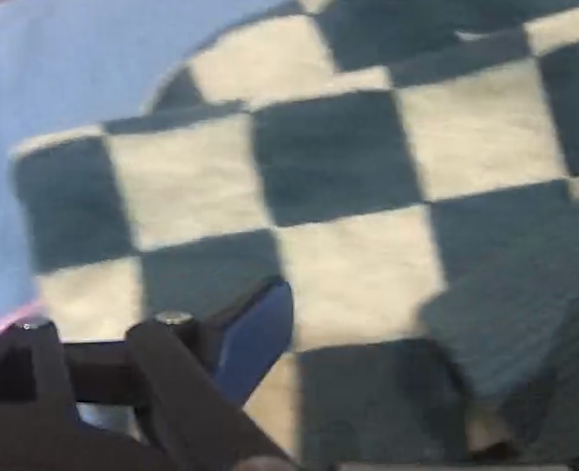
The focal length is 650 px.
Input: The spot at (114, 222) — depth?
Output: 20.9 cm.
Input: Check whether the distance from the camera to the teal-and-cream checked sweater at (529, 148) is below 10 cm. Answer NOT_FOUND if you can't see it.
Output: Nope.
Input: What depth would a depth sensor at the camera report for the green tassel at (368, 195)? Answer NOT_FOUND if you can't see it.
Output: NOT_FOUND
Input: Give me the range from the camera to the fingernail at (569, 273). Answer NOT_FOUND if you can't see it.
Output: NOT_FOUND
